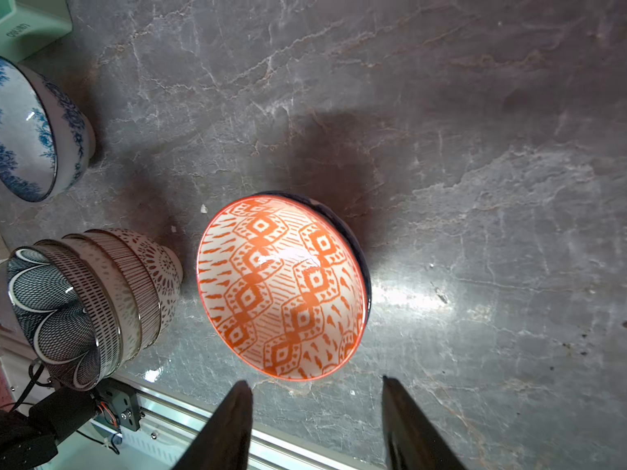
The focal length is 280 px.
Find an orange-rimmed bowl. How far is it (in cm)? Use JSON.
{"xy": [281, 281], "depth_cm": 22.5}
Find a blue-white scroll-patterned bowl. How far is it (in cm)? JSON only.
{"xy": [36, 133], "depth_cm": 29.5}
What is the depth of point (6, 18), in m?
0.23
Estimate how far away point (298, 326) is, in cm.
21.6
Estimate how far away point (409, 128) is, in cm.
18.5
